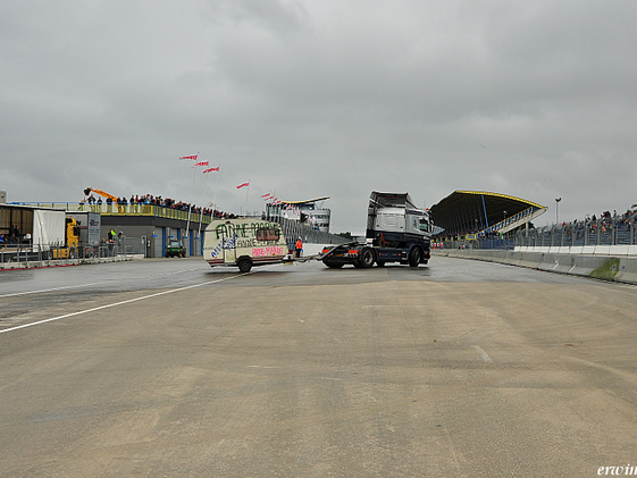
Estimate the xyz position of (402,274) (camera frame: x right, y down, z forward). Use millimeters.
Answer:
(3347, 1403, 24205)

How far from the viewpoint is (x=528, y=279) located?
2028cm

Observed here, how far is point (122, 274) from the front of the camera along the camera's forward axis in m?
27.4

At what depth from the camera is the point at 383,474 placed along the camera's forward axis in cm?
367

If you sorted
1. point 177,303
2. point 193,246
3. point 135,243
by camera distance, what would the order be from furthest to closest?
point 193,246 → point 135,243 → point 177,303

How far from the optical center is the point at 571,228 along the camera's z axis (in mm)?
32158

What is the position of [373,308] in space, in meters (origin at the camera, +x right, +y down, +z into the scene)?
(1.06, 1.35, 11.87)

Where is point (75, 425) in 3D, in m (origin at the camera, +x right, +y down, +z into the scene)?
(-1.83, 1.40, 4.62)

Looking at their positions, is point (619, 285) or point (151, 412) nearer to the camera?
point (151, 412)

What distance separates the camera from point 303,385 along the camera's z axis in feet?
19.0

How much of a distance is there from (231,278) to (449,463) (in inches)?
773

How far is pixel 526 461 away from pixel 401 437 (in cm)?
86

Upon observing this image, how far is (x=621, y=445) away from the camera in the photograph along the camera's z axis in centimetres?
410

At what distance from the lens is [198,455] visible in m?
3.97

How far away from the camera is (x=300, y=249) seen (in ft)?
156

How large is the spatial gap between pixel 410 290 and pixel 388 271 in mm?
10694

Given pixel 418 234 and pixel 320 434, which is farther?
pixel 418 234

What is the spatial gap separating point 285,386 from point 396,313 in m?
5.57

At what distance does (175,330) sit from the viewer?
9313 millimetres

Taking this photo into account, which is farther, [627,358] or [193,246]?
[193,246]

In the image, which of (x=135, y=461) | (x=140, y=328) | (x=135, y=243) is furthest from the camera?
(x=135, y=243)

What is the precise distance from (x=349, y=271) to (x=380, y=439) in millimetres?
22348

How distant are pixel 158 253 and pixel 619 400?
210 ft
